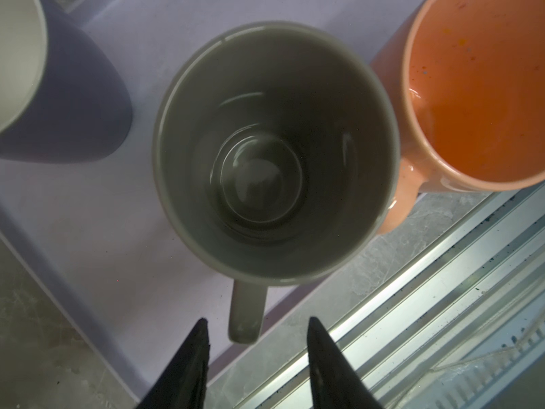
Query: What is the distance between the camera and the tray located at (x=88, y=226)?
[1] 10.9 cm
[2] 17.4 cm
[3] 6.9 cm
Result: [2] 17.4 cm
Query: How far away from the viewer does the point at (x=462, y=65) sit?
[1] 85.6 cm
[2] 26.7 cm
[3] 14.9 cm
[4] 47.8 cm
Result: [3] 14.9 cm
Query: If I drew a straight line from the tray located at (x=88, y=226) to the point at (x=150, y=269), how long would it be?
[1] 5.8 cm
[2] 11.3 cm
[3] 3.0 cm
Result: [1] 5.8 cm
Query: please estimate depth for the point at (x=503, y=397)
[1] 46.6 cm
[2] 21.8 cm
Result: [2] 21.8 cm
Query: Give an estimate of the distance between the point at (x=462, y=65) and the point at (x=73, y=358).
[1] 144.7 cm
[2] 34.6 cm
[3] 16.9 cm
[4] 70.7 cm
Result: [2] 34.6 cm
